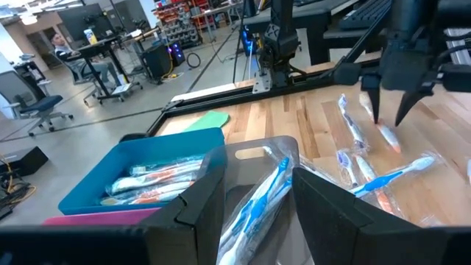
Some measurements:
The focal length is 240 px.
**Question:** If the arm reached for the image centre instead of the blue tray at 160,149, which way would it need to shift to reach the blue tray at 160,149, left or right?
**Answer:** Left

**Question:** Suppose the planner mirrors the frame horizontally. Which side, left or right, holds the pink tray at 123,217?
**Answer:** Right

